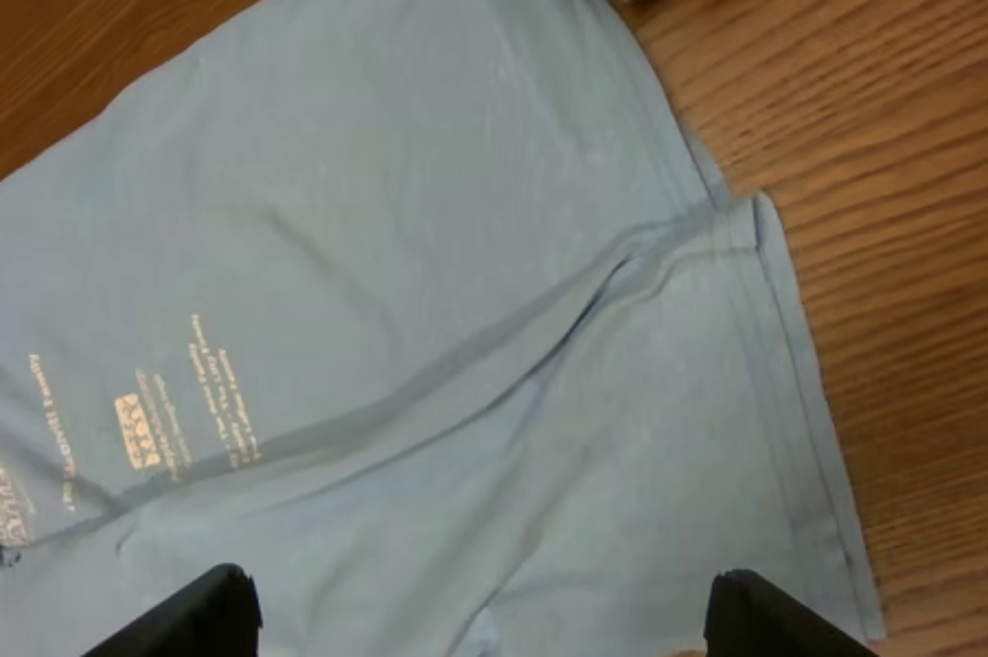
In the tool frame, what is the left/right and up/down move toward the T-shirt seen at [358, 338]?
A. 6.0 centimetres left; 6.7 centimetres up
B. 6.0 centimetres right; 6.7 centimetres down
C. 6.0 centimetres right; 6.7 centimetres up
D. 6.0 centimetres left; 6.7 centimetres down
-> D
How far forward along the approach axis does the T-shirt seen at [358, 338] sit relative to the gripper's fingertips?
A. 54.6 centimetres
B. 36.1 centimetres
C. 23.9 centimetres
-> C
